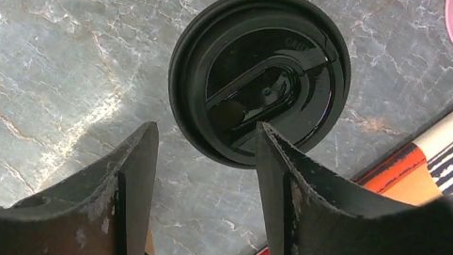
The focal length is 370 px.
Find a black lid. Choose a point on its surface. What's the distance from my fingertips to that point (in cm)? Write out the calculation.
Where the fingertips would meet: pixel (205, 132), depth: about 14.9 cm
Black lid: pixel (263, 55), depth: about 17.2 cm
Ahead = object depth - fingertip depth = 17.2 - 14.9 = 2.3 cm
Right of the fingertips: about 2.7 cm
Down from the fingertips: about -3.2 cm
Straight-line distance = sqrt(ahead^2 + right^2 + down^2) = sqrt(2.3^2 + 2.7^2 + (-3.2)^2) = 4.8 cm
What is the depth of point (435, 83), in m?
0.296
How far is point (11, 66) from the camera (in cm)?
24.7
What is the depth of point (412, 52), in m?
0.286
